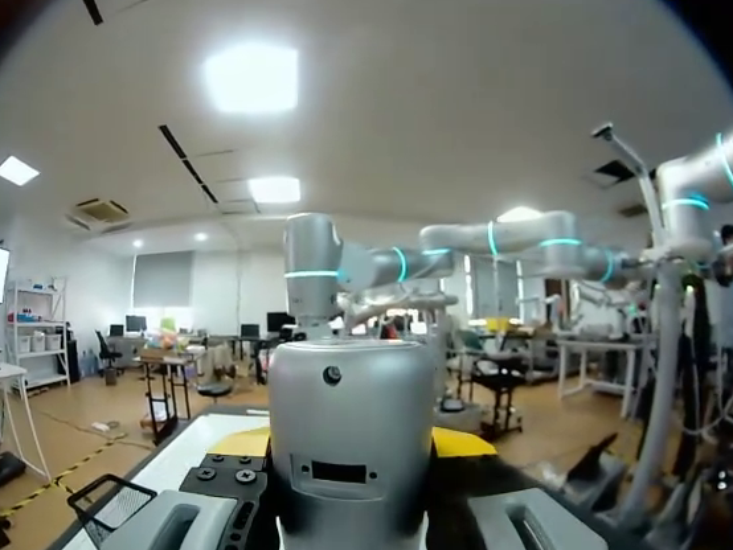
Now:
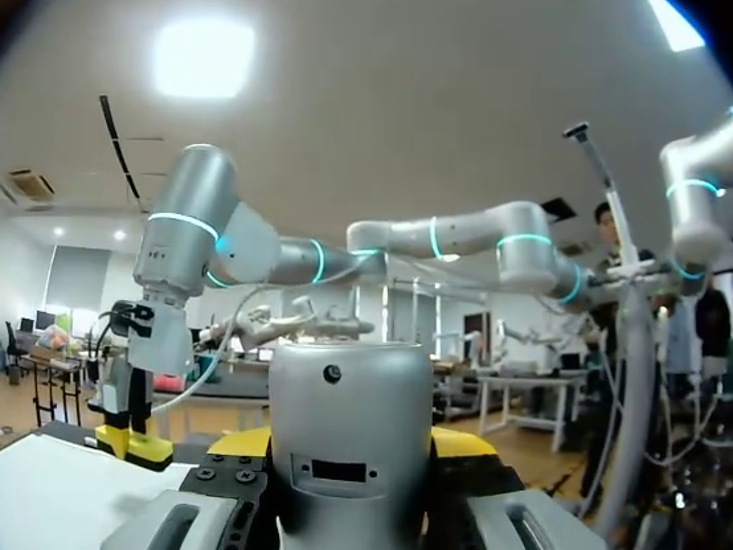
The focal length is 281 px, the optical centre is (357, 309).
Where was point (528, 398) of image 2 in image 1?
[603, 362]
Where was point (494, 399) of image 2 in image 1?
[572, 363]
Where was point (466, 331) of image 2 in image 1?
[547, 294]
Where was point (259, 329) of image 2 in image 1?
[360, 310]
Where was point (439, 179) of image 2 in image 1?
[502, 152]
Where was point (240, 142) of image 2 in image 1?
[309, 144]
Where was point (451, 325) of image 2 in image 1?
[533, 289]
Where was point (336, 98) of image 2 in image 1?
[391, 94]
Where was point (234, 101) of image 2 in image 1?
[296, 111]
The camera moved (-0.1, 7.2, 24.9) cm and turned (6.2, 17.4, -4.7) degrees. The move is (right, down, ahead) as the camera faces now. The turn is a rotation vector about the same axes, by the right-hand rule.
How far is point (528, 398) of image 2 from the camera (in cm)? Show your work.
In image 1: (603, 362)
Lens distortion: too large to triangulate
Depth by eye: about 306.6 cm
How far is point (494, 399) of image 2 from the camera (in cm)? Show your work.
In image 1: (572, 363)
Lens distortion: too large to triangulate
Depth by eye: about 408.7 cm
